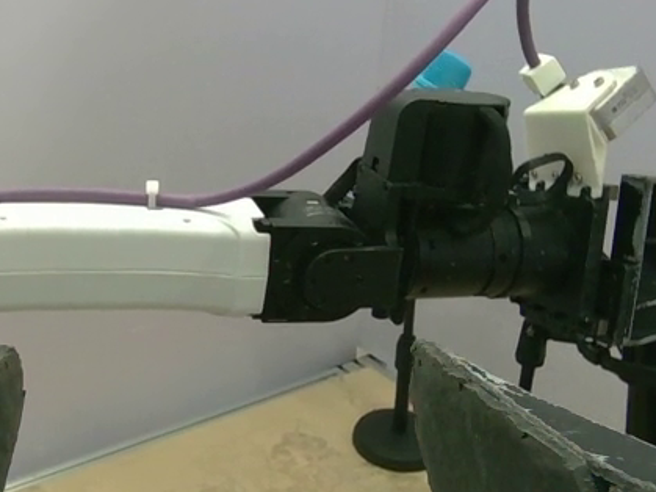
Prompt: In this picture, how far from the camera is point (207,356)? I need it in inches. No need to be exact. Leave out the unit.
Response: 36

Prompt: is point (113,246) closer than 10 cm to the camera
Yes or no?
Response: No.

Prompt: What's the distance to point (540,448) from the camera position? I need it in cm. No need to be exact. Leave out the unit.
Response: 9

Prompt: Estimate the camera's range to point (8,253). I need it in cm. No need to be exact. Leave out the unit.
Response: 30

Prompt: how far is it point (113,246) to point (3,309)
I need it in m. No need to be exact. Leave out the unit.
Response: 0.06

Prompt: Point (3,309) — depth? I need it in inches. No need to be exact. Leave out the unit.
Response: 12

